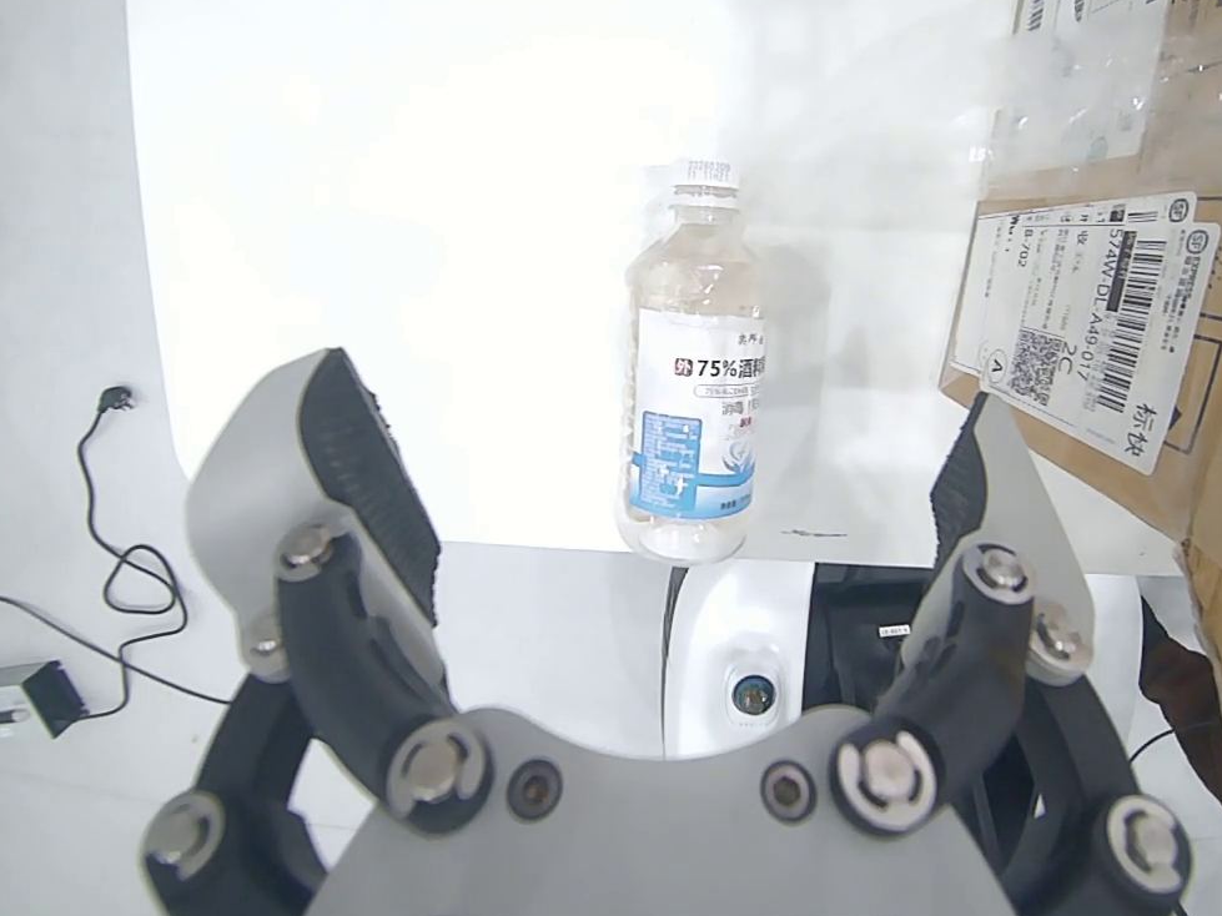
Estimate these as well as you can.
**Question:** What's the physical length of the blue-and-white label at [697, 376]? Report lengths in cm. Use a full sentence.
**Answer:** From one end to the other, the blue-and-white label at [697, 376] is roughly 8.7 cm.

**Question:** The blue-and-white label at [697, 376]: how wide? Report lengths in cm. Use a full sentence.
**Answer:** The width of the blue-and-white label at [697, 376] is 5.1 cm.

